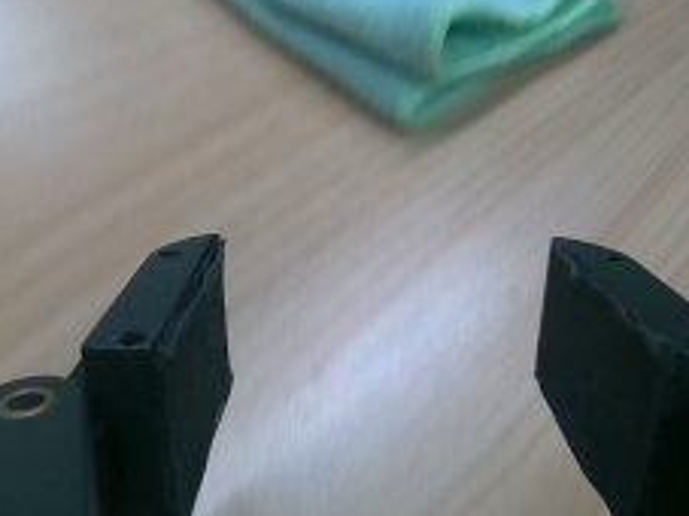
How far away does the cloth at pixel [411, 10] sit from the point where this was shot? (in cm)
19.1 centimeters
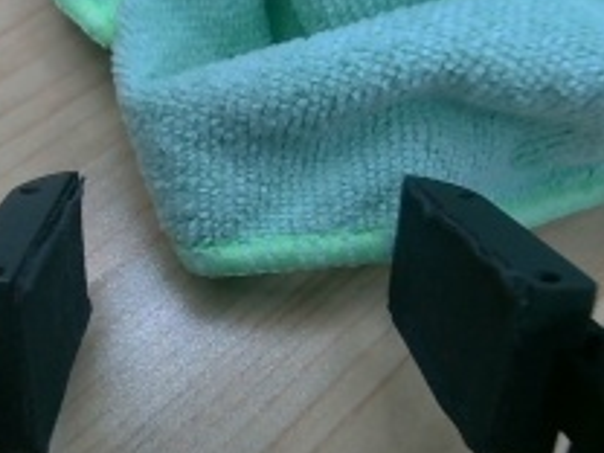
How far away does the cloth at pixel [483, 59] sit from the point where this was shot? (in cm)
10.5 centimeters
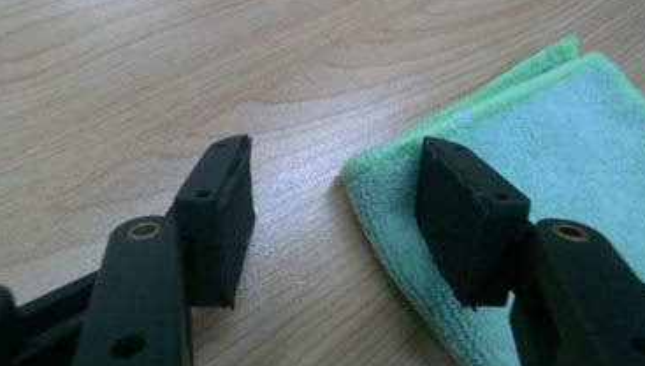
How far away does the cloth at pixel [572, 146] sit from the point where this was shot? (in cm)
13.0 centimeters
